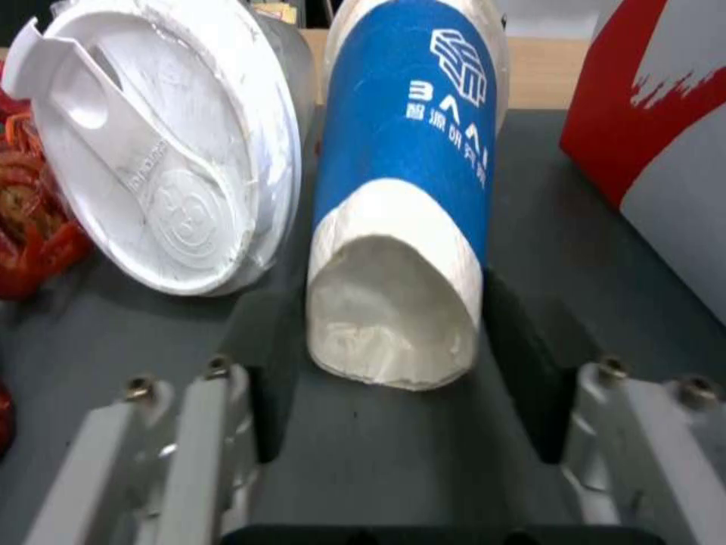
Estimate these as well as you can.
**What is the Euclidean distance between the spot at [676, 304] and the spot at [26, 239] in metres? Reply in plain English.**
A string stretched from the spot at [676, 304] to the spot at [26, 239] would measure 0.265 m.

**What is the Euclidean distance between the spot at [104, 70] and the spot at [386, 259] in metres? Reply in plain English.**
A string stretched from the spot at [104, 70] to the spot at [386, 259] would measure 0.094 m.

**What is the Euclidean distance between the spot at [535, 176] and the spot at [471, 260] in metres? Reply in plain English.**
A string stretched from the spot at [535, 176] to the spot at [471, 260] would measure 0.151 m.

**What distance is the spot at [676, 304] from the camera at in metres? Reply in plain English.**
The camera depth at the spot at [676, 304] is 0.158 m.

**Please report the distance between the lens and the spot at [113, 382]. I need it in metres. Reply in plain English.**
Relative to the camera, the spot at [113, 382] sits at a depth of 0.126 m.

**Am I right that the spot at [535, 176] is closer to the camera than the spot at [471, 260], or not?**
no

